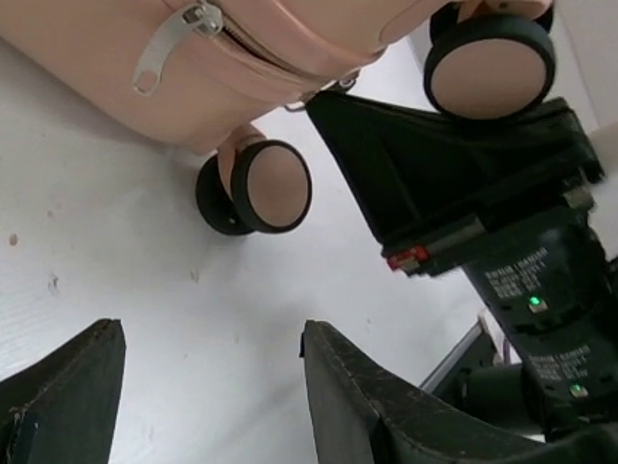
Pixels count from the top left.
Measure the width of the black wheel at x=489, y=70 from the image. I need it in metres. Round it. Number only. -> 0.05
